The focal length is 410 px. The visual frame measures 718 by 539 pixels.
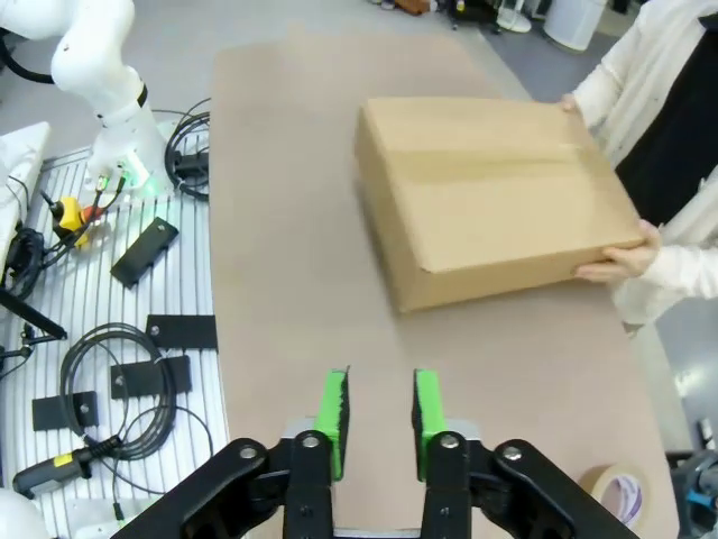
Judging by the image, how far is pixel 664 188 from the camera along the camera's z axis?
0.514m

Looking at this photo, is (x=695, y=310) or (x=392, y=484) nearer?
(x=392, y=484)

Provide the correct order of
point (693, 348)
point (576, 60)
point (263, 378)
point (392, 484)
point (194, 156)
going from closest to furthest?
point (392, 484)
point (263, 378)
point (194, 156)
point (693, 348)
point (576, 60)

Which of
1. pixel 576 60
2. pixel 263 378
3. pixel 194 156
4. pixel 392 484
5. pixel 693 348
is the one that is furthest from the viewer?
pixel 576 60

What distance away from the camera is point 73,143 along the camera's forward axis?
178.6 centimetres

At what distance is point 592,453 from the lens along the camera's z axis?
0.467 metres

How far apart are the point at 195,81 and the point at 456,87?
5.936ft

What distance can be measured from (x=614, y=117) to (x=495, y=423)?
562mm

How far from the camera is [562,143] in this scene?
50.9 centimetres

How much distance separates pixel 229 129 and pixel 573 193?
574 millimetres

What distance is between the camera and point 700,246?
0.481 m

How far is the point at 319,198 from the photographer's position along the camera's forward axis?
2.029 feet

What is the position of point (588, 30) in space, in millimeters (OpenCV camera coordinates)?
(1747, -1902, 2364)

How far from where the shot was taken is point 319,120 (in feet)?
2.295

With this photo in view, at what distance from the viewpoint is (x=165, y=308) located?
2.202 feet

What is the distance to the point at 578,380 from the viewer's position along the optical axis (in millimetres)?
515

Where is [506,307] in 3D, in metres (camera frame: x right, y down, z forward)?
(0.209, 0.040, 0.559)

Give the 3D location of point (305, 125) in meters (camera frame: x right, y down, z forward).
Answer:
(-0.098, -0.275, 0.692)

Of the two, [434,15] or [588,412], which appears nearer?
[588,412]

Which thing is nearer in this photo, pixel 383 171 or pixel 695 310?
pixel 383 171

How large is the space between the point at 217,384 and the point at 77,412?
0.867ft

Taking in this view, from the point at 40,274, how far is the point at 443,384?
81.2cm

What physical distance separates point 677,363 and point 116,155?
87.62 inches
